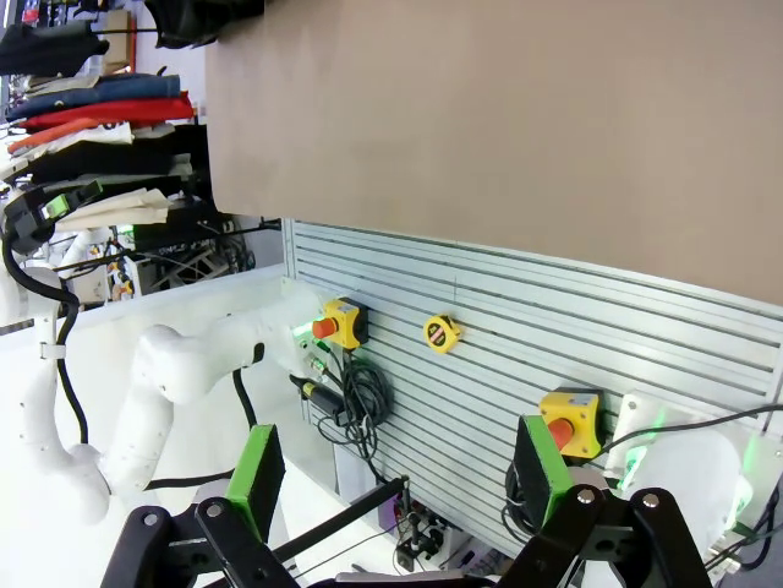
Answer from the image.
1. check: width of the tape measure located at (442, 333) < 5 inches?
yes
